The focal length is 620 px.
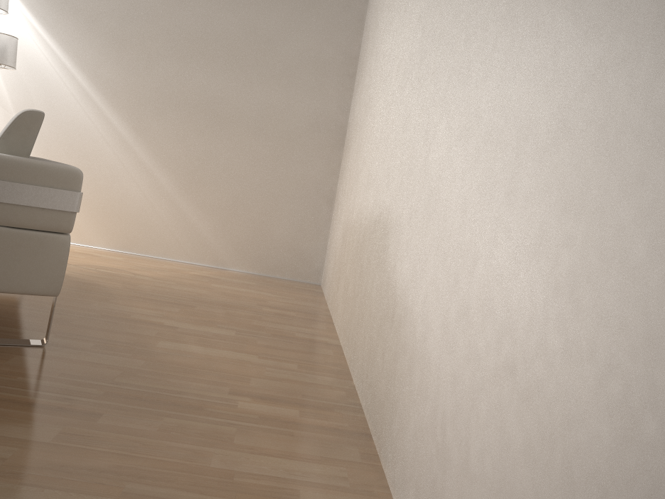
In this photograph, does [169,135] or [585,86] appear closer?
[585,86]

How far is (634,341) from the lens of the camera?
58 centimetres

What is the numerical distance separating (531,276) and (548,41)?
0.34 metres

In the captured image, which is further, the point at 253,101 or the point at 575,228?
the point at 253,101

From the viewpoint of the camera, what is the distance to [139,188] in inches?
177

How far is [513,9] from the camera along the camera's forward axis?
1.03 m

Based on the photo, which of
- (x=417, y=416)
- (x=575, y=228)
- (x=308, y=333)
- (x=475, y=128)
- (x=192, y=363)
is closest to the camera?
(x=575, y=228)

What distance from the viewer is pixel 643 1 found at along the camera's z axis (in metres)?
0.62

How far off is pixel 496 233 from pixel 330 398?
3.89 ft

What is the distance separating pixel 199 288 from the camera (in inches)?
141

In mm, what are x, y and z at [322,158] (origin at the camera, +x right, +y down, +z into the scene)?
(-74, -671, 4563)

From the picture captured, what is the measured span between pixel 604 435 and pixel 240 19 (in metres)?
4.36

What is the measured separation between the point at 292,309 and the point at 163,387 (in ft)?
5.37

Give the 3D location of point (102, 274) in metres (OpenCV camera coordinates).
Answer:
(-1.28, 0.13, 3.50)

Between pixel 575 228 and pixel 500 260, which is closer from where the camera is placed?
pixel 575 228

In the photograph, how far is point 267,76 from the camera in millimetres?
4487

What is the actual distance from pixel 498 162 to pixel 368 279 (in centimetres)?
130

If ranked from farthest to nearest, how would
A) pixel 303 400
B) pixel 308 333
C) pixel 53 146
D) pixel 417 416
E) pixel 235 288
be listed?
1. pixel 53 146
2. pixel 235 288
3. pixel 308 333
4. pixel 303 400
5. pixel 417 416

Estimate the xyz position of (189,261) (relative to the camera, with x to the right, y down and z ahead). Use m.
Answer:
(-1.04, 0.08, 4.57)

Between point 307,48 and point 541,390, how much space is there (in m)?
4.10

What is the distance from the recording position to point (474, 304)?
1041 mm

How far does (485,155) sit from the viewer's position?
1.09 metres

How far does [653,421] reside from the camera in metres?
0.54
